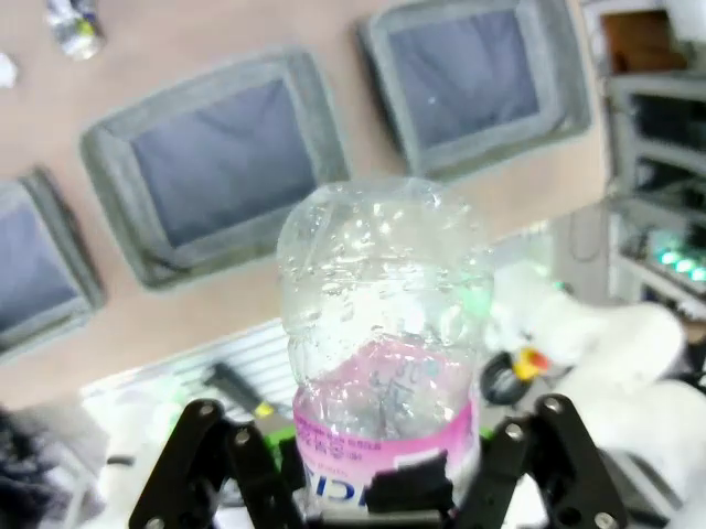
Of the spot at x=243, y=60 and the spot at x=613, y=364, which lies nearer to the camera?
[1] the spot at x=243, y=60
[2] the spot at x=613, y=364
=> 1
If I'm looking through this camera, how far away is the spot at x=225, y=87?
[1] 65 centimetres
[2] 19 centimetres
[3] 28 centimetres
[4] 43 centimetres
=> 4
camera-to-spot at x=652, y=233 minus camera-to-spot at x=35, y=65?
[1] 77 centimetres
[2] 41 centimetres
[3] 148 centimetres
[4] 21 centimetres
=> 3
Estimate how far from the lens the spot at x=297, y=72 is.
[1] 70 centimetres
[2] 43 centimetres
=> 2
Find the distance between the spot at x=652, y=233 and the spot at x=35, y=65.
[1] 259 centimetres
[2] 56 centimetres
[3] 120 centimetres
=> 1
